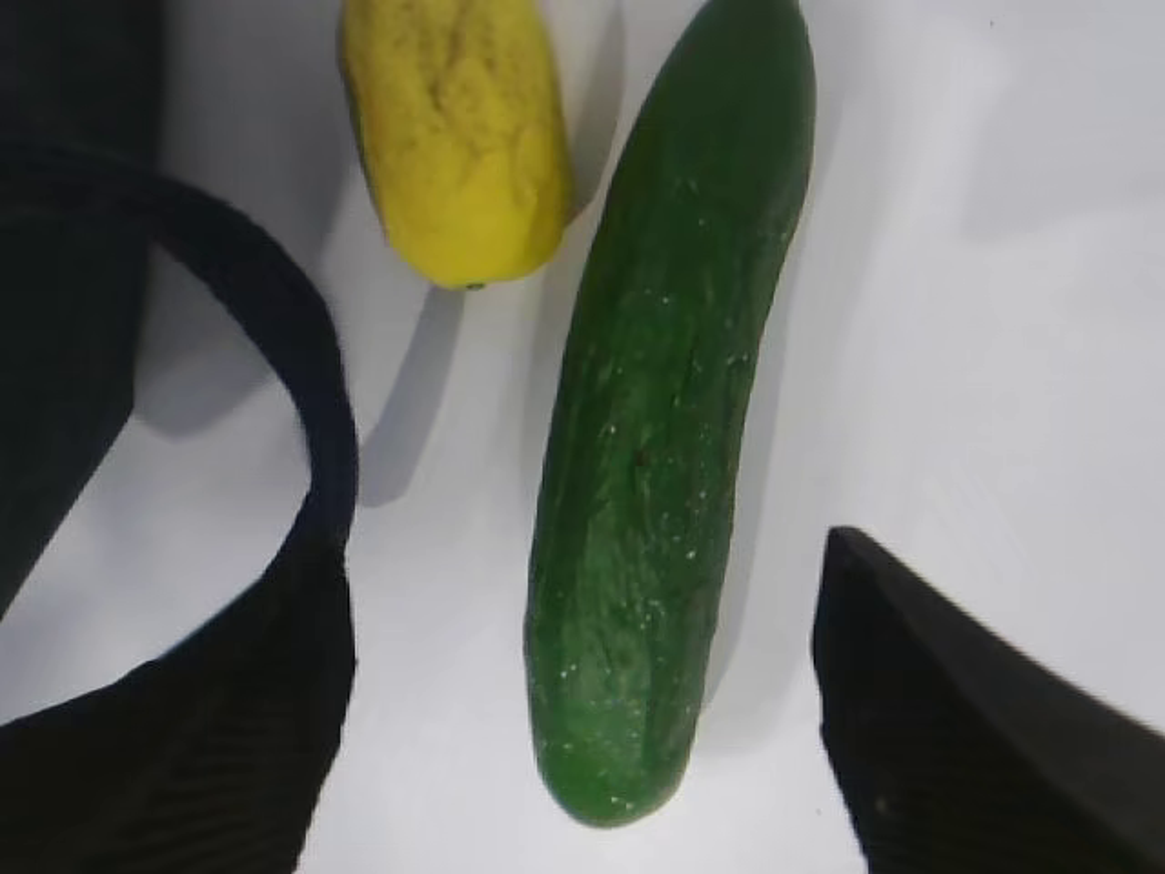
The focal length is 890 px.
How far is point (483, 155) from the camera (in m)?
0.180
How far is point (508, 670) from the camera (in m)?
0.244
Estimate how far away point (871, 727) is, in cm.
10.2
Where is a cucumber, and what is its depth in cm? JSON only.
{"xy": [665, 421], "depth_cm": 17.6}
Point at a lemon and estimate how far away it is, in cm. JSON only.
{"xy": [457, 137], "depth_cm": 18.1}
